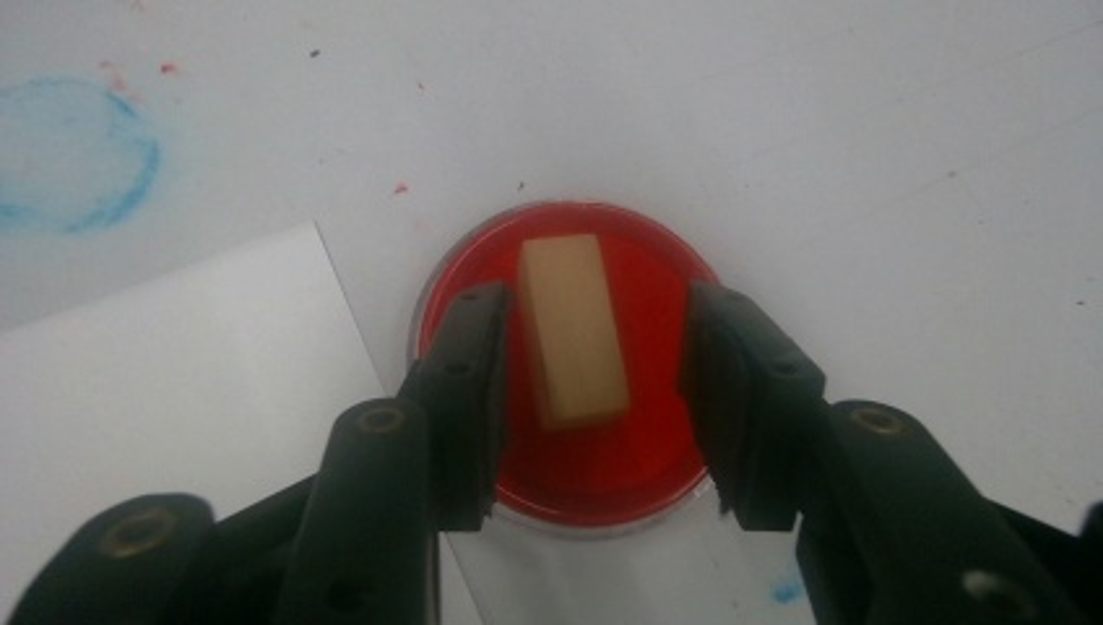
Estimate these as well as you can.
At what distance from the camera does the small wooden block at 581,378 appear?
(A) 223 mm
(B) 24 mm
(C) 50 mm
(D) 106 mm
D
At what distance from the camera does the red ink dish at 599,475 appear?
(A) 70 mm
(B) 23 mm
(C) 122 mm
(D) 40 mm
C
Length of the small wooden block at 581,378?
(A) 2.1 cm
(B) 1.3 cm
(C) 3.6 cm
C
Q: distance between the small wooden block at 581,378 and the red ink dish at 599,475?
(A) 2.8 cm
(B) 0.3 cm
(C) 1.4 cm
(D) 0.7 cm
A
